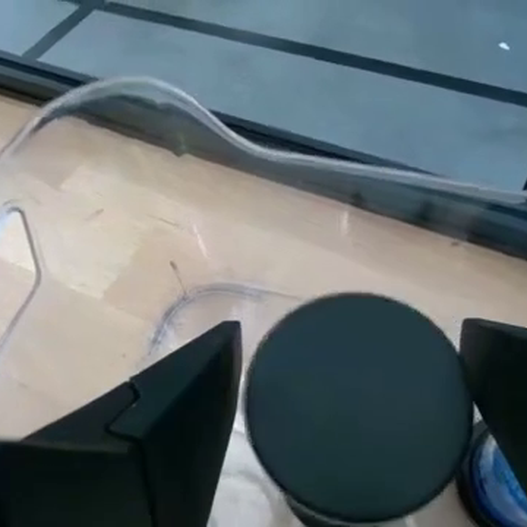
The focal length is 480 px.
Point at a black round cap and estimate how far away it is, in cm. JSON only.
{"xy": [350, 395], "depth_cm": 9.8}
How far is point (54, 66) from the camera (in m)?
0.30
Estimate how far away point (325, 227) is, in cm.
24.8
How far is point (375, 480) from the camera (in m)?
0.09
